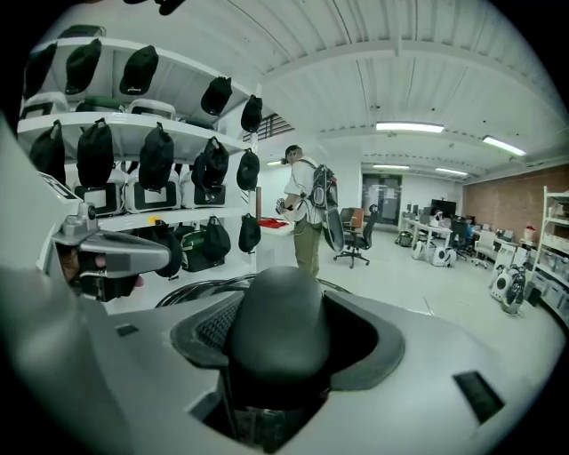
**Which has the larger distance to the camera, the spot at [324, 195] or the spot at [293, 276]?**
spot at [324, 195]

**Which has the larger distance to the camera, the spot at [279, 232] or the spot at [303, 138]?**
spot at [303, 138]

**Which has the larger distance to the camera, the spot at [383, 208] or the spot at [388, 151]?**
spot at [383, 208]

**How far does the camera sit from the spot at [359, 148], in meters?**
3.36

